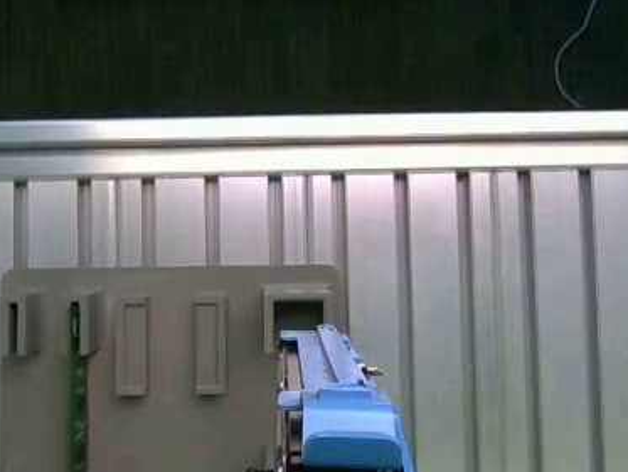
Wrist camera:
**Question:** Which one is more in the foreground, the spot at pixel (613, 75) or the grey fixture plate at (169, 388)? Answer in a sentence.
**Answer:** Of the two, the spot at pixel (613, 75) and the grey fixture plate at (169, 388), the one nearest the camera is the grey fixture plate at (169, 388).

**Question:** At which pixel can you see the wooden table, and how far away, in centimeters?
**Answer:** I don't see any wooden table in this image.

